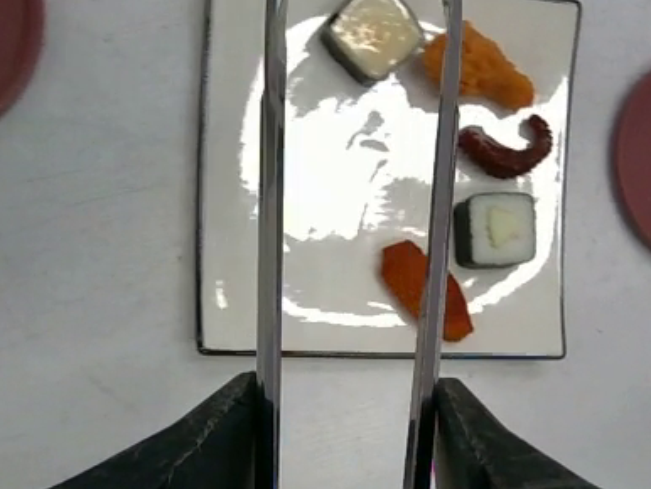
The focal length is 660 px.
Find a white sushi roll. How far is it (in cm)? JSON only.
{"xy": [494, 221], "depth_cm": 36.9}
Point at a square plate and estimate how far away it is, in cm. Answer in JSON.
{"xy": [360, 142], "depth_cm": 36.8}
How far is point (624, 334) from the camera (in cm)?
43.7
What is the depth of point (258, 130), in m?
0.347
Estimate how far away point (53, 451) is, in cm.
33.5
